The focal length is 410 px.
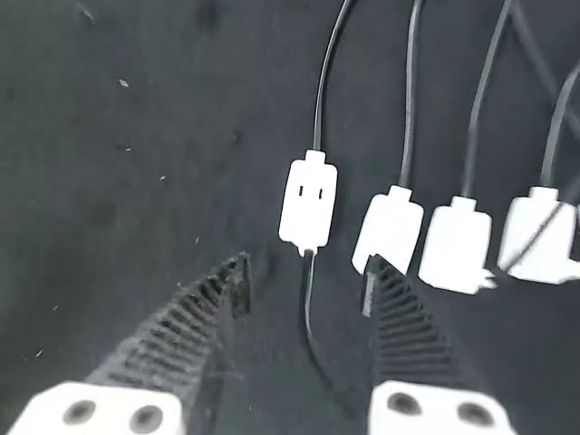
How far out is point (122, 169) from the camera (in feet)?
0.857

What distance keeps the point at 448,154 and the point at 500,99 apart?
0.045 metres

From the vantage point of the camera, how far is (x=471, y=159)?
10.11 inches

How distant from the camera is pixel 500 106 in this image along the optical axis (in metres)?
0.253

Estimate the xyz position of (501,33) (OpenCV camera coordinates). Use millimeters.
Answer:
(130, -107, 248)

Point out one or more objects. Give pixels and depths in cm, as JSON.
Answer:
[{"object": "white outlet block", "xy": [308, 204], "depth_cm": 25.9}]

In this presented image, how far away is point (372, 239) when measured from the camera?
0.259 metres

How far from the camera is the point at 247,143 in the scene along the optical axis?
257 millimetres

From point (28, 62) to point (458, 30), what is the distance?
26.3 centimetres

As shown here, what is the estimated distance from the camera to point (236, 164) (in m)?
0.259

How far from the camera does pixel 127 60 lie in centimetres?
25.3

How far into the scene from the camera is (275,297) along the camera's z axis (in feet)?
0.874

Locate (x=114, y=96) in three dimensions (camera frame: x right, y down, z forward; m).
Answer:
(-0.105, -0.071, 0.256)

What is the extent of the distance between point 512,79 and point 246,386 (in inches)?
10.11
